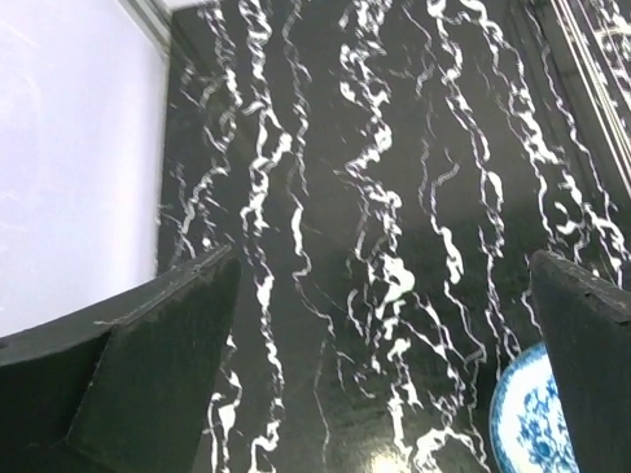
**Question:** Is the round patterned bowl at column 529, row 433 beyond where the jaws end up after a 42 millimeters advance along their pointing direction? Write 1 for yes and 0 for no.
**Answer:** 0

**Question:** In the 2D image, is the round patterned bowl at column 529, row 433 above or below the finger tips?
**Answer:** below

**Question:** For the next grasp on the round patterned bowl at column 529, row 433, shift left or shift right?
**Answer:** right

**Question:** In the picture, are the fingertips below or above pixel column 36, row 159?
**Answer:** below

